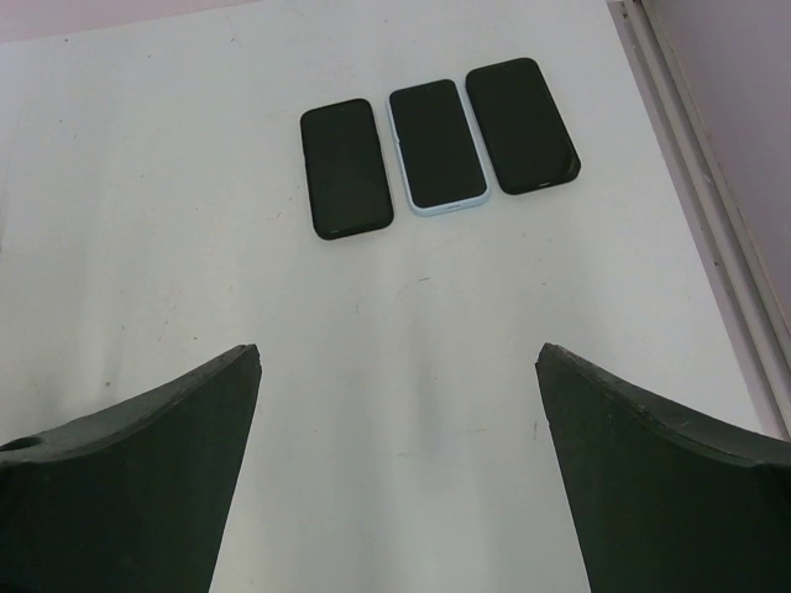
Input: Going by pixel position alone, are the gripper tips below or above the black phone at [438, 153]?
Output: Below.
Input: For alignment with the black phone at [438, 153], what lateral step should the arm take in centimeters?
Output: 3.6 centimetres to the right.
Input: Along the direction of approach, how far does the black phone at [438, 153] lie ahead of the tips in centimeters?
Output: 31.4 centimetres.
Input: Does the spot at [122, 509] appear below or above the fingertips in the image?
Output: Below.
